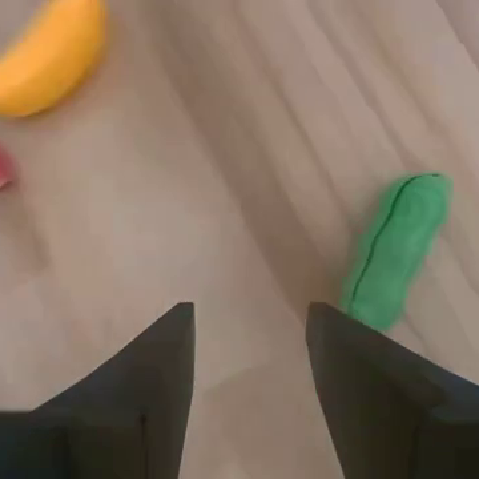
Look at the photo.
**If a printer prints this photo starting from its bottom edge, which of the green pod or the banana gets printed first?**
The green pod.

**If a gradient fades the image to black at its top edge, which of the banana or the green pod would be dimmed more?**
The banana.

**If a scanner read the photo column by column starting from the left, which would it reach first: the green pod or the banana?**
The banana.

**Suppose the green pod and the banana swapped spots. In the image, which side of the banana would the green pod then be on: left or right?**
Left.

